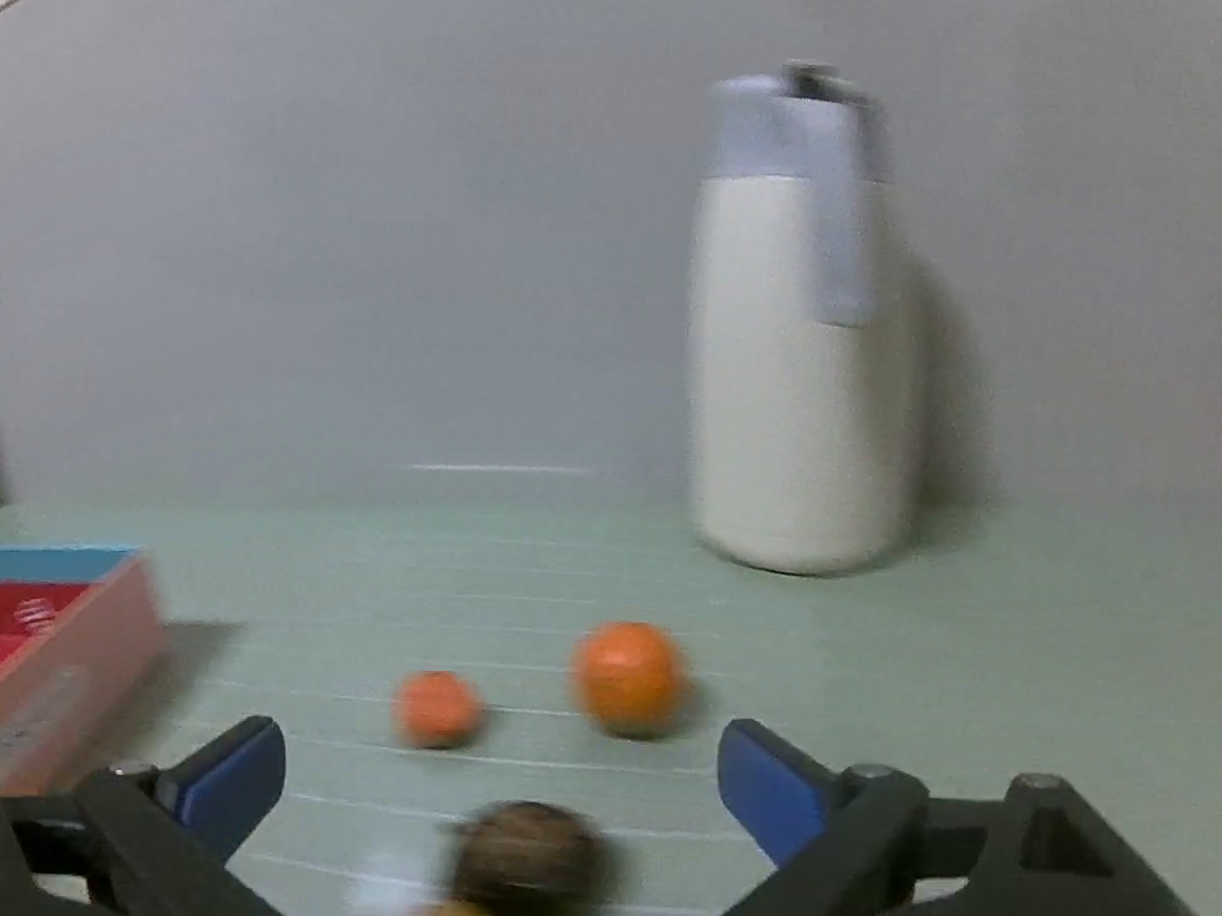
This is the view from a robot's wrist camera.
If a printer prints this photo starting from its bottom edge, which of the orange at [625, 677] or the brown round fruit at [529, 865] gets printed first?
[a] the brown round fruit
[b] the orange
a

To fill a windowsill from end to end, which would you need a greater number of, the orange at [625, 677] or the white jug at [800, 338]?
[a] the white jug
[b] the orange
b

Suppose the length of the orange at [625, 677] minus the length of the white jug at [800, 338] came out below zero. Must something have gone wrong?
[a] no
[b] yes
a

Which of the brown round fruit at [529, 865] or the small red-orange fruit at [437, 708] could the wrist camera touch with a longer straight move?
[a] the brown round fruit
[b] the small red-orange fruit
b

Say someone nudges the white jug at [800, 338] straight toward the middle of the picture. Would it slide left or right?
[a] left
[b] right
a

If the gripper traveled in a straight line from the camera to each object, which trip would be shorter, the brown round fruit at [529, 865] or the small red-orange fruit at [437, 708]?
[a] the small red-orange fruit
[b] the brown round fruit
b

